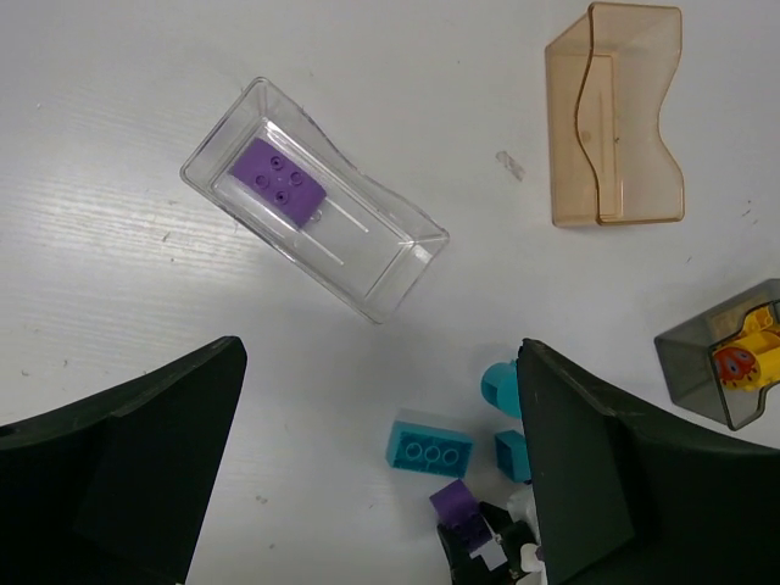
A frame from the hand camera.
Input: Quick check: fingertips to the small teal brick at (427,450), along the approach axis, how far, in mm? A rough figure will do.
Output: 65
Input: The gripper needs to line up with the small teal brick at (427,450); what side-to-side move does that take, in mm? A rough figure will do. Positive means right.
Output: 35
Input: How far forward is the purple brick at (263,170), measured from the fingertips along where the gripper points, in mm? A rough figure will do.
Output: 195
Input: Should the end effector go left or right so it's aligned with the purple brick at (263,170)?
Output: left
